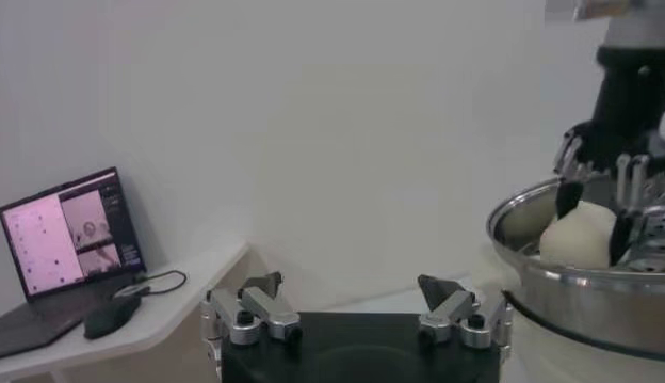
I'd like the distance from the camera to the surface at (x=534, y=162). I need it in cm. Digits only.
68.5
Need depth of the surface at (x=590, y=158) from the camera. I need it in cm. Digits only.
33.0
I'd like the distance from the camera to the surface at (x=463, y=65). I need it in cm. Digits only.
66.9
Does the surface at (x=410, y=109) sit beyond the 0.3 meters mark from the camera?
yes
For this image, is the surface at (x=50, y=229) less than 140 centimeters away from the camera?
yes
